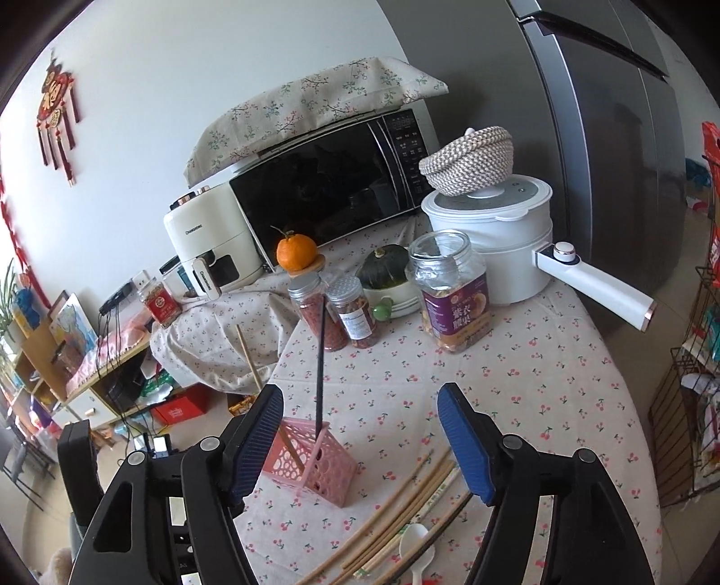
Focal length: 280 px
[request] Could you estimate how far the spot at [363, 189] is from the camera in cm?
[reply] 58.7 cm
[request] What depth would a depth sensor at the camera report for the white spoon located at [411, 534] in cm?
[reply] 21.7 cm
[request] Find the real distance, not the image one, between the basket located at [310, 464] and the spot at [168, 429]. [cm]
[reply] 115.8 cm
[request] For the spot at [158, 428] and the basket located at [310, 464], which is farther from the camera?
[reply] the spot at [158, 428]
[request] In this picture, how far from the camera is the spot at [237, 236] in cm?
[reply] 65.8 cm
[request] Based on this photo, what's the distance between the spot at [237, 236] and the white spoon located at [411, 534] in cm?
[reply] 72.7 cm
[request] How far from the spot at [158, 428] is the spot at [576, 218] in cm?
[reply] 161.7 cm
